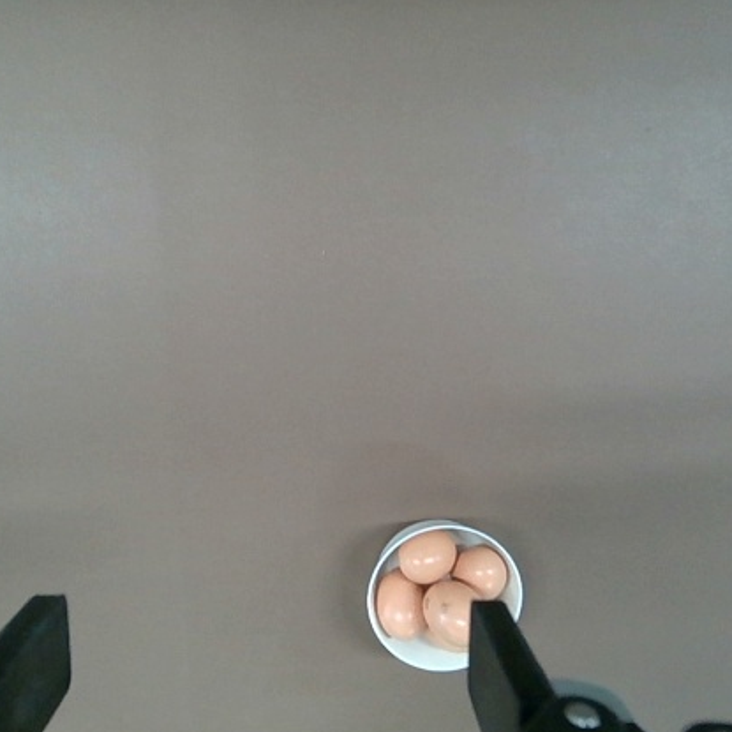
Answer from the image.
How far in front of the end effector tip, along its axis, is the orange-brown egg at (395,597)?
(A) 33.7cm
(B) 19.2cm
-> (A) 33.7cm
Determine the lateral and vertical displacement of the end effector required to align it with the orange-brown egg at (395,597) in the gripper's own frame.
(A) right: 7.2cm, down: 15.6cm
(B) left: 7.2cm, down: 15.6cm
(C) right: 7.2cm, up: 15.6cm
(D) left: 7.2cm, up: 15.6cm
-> (A) right: 7.2cm, down: 15.6cm
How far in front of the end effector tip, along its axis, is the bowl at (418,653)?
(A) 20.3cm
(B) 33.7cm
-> (B) 33.7cm
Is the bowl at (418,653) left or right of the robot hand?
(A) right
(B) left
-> (A) right
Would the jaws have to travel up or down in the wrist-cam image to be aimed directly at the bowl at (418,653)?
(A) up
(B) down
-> (B) down
